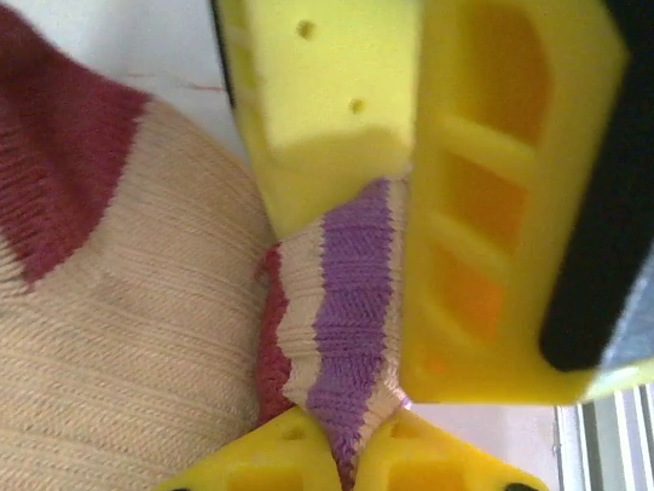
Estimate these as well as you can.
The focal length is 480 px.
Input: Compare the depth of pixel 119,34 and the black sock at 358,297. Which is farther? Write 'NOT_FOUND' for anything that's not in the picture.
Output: NOT_FOUND
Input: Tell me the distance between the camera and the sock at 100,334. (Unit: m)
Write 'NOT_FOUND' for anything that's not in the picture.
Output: 0.087 m
